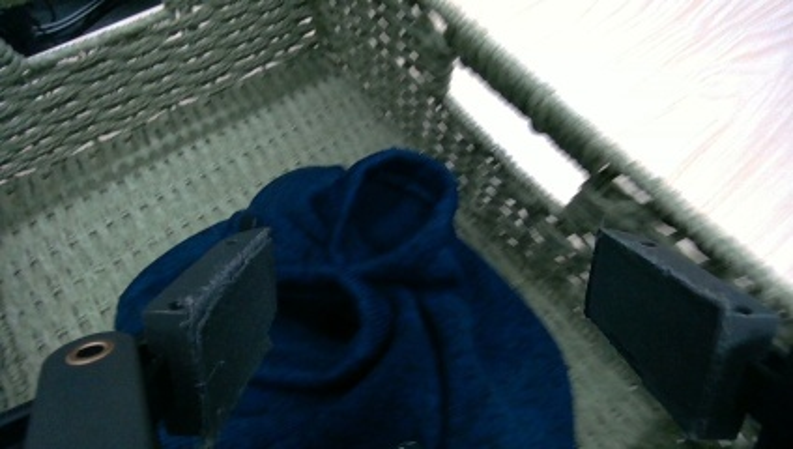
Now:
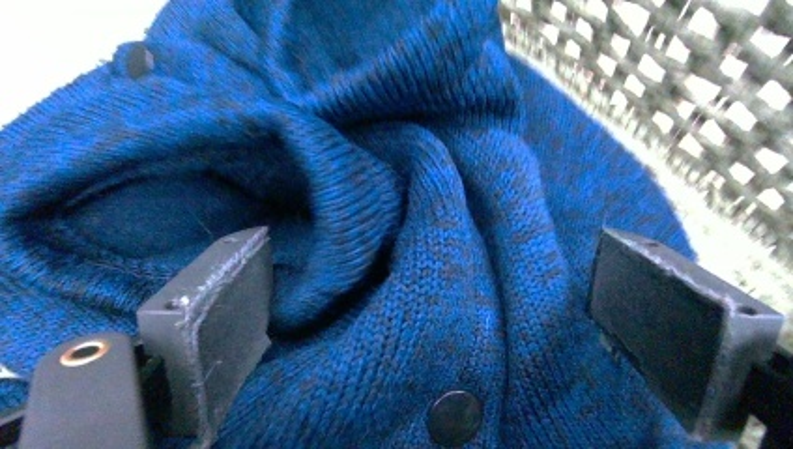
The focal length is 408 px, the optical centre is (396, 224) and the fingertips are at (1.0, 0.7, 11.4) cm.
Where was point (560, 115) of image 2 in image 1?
[496, 290]
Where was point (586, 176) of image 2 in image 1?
[508, 325]
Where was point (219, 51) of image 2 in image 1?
[298, 226]
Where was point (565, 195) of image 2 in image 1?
[494, 336]
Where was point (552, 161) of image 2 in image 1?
[487, 314]
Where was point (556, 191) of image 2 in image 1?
[488, 333]
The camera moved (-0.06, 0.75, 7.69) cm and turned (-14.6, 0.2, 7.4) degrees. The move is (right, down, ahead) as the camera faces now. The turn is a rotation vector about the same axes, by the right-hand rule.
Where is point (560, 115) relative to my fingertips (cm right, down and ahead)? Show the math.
In image 1: (496, 290)
Lens distortion: small
Corrected for the turn = (496, 290) rotated by (14.6, -0.2, -7.4) degrees = (495, 172)
Disparity in x = 495 - 560 = -65 px
Pixels from centre = 495 - 396 = 99 px
Depth = (focal length * move right - pixels from centre * move ahead) / disparity = (408 * (-0.06) - 99 * 7.69) / (-65) = (-24.48 - 761.31) / (-65) = -785.79 / (-65) = 12.1 cm
Right of the camera = (x - centre x) * depth / focal length = (560 - 396) * 12.1 / 408 = 4.9 cm
Down from the camera = (y - centre y) * depth / focal length = (115 - 224) * 12.1 / 408 = -3.2 cm
From the fingertips = (right, down, depth) - fingertips = (4.9, -3.2, 12.1) - (1.0, 0.7, 11.4) = (3.9, -3.9, 0.7) cm
Between the fingers? no
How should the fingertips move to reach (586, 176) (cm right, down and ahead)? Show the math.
In image 1: (508, 325)
Lens distortion: small
Corrected for the turn = (508, 325) rotated by (14.6, -0.2, -7.4) degrees = (509, 205)
Disparity in x = 509 - 586 = -77 px
Pixels from centre = 509 - 396 = 113 px
Depth = (focal length * move right - pixels from centre * move ahead) / disparity = (408 * (-0.06) - 113 * 7.69) / (-77) = (-24.48 - 868.97) / (-77) = -893.45 / (-77) = 11.6 cm
Right of the camera = (x - centre x) * depth / focal length = (586 - 396) * 11.6 / 408 = 5.4 cm
Down from the camera = (y - centre y) * depth / focal length = (176 - 224) * 11.6 / 408 = -1.4 cm
From the fingertips = (right, down, depth) - fingertips = (5.4, -1.4, 11.6) - (1.0, 0.7, 11.4) = (4.4, -2.1, 0.2) cm
Between the fingers? no
